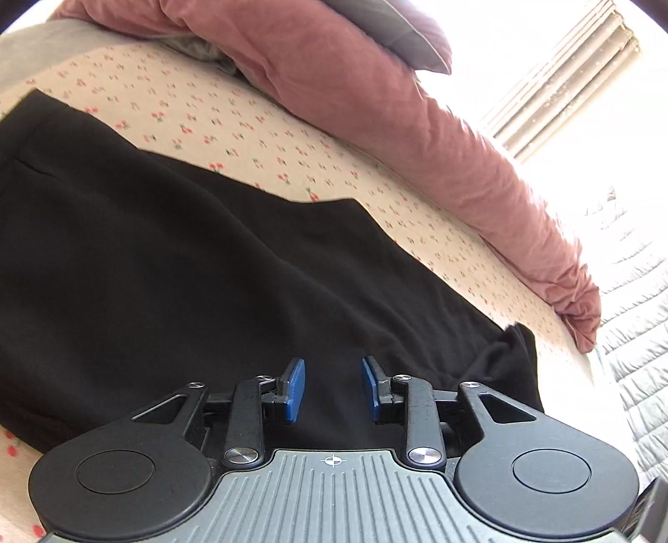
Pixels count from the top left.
Point (507, 438) has a depth from the camera of 0.061 m.
Along the camera's viewing axis, the cherry-print sheet @ (259, 125) is 0.340 m out.
The nearer to the camera, of point (120, 206) and the long pink duvet @ (418, 138), is point (120, 206).
The distance from the camera to point (141, 306) comes out to 0.138 m.
As for point (107, 231) and point (540, 345), the farther away is point (540, 345).
The camera is separated from point (486, 341) by 0.354 m.
The 3D distance between the long pink duvet @ (418, 138) and point (120, 206) comes to 0.422 m.
From the lens, point (532, 171) is about 2.033 m away.
